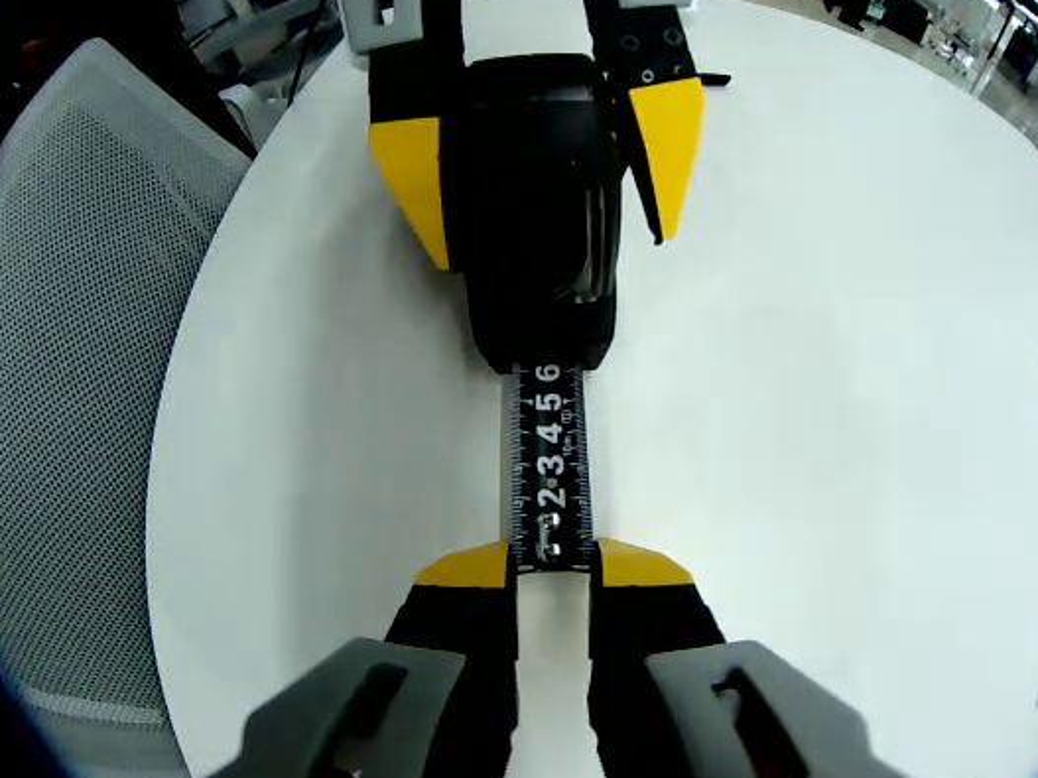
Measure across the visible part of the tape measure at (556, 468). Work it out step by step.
True size: about 2.2 cm
Endpoints: (513, 468), (587, 468)
Apparent size = 587 - 513 = 74 px
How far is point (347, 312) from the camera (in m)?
0.160
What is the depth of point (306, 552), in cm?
12.1
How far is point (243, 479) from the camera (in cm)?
13.1
